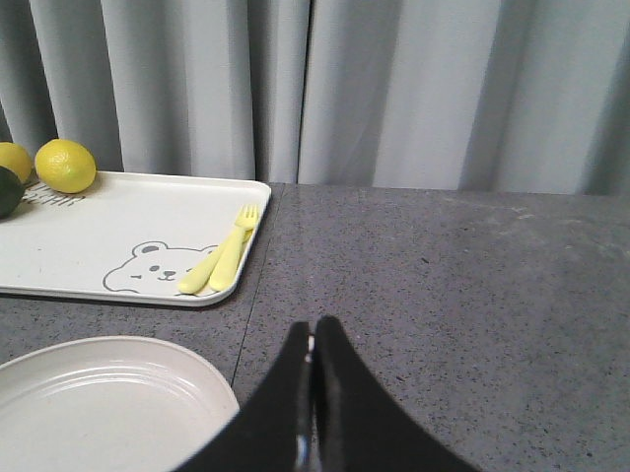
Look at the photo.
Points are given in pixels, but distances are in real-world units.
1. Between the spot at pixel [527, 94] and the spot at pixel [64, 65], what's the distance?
0.616 m
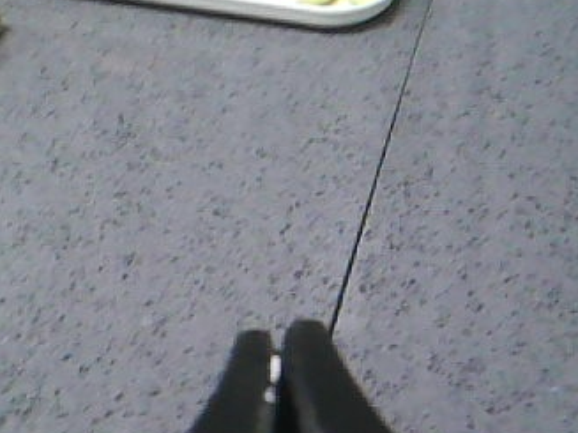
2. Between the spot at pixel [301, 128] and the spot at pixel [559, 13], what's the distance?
0.168 m
